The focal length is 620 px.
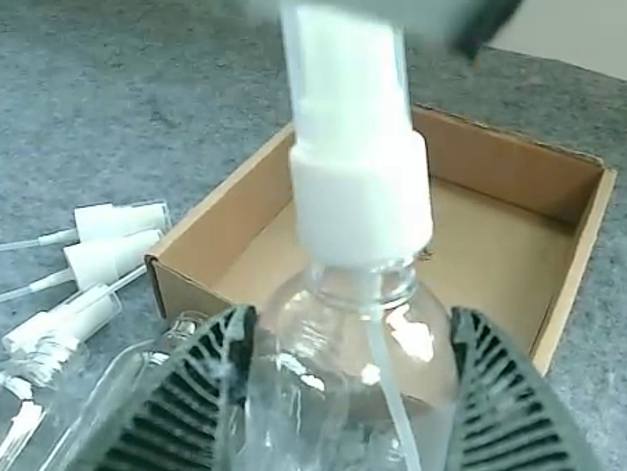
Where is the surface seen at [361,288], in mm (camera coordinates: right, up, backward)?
(8, -9, -104)

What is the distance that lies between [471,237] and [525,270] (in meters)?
0.032

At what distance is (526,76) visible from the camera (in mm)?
421

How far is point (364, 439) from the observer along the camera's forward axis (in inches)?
4.31

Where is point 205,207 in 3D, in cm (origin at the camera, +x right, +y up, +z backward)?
(-4.5, 1.2, -26.8)

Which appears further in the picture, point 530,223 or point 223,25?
point 223,25

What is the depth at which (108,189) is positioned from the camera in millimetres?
344

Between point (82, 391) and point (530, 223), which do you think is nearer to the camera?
point (82, 391)

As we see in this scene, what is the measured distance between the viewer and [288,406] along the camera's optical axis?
111 mm

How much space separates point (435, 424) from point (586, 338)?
18.6 centimetres

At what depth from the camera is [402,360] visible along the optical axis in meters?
0.106

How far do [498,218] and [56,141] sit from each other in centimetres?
25.5

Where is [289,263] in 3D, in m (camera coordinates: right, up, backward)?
(-0.011, -0.013, -0.298)

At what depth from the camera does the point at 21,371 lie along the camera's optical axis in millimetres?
247

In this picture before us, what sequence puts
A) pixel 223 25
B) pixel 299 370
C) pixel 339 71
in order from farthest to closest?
1. pixel 223 25
2. pixel 299 370
3. pixel 339 71

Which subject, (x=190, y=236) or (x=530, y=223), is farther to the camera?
(x=530, y=223)

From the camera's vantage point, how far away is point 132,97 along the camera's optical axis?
40.8 cm

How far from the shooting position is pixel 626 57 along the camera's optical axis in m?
0.408

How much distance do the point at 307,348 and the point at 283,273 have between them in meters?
0.185

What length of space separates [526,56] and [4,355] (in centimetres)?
37.4

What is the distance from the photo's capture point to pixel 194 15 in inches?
19.26

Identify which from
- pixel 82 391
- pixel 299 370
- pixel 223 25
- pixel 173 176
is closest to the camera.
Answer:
pixel 299 370

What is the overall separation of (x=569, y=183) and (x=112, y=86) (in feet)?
0.959
